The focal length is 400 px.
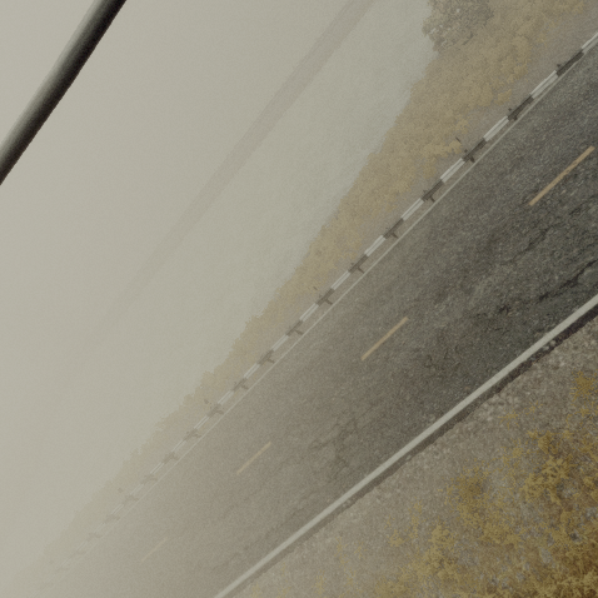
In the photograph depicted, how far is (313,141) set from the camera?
100 ft

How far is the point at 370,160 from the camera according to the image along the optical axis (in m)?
21.3

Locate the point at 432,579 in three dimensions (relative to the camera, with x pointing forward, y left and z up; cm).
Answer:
(1006, -316, -669)

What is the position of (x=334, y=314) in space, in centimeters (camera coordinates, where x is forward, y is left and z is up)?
(1730, -149, -63)

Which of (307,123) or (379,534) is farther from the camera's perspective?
(307,123)

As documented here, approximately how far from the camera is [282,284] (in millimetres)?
23120

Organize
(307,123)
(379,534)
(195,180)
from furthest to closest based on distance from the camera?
(195,180)
(307,123)
(379,534)

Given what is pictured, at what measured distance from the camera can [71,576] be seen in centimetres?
2430

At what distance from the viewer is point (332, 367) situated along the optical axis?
15.7m

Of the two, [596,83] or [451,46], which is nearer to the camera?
[596,83]

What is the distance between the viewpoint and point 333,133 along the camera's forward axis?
28.5 meters

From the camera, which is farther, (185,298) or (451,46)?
(185,298)

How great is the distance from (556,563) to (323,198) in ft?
66.4

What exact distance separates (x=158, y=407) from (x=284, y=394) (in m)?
15.4

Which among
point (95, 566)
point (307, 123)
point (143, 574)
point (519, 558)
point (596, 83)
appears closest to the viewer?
point (519, 558)

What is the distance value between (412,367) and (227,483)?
9.66m

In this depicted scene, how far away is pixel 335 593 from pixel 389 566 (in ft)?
6.53
